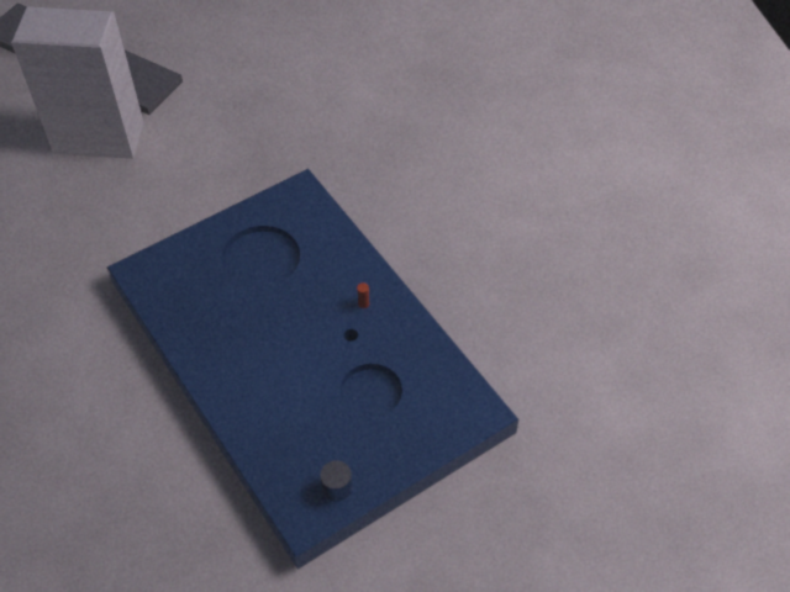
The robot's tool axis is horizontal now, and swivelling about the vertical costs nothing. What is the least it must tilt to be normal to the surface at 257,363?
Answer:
~90 deg
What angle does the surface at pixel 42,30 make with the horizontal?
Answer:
~0 deg
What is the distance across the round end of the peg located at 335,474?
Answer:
~11 millimeters
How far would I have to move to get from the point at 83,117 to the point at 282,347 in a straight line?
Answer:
~151 millimeters
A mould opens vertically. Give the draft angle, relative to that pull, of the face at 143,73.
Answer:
~90 deg
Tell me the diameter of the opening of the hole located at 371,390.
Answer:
~25 millimeters
